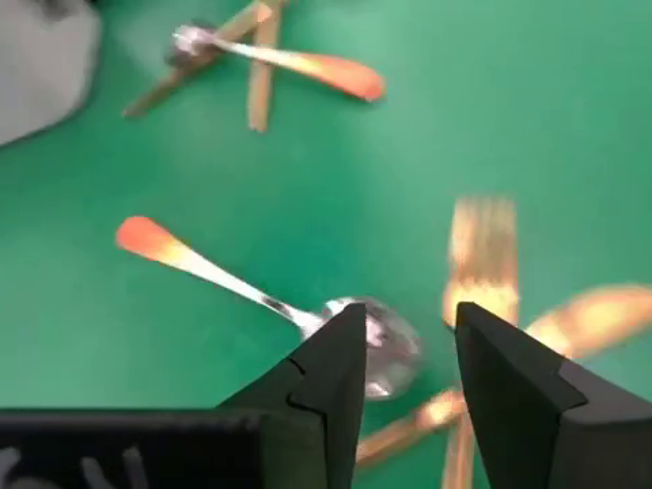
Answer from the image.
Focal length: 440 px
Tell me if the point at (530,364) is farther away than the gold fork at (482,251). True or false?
false
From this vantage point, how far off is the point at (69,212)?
The point at (69,212) sits about 26.7 centimeters away.
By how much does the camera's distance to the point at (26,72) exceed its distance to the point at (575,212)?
Estimated 13.4 centimeters.
